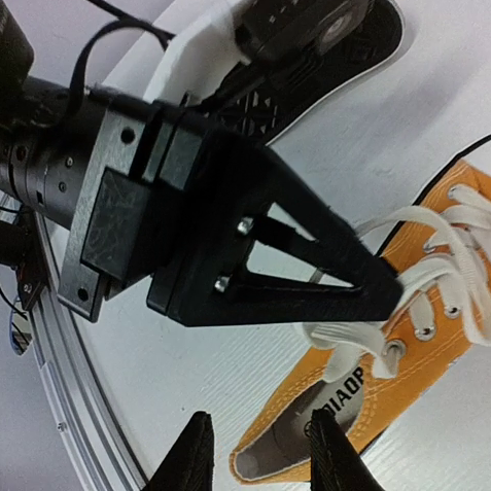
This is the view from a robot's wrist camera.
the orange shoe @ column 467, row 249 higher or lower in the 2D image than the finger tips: higher
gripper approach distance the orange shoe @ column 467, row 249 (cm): 7
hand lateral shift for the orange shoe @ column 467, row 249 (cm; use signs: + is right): +9
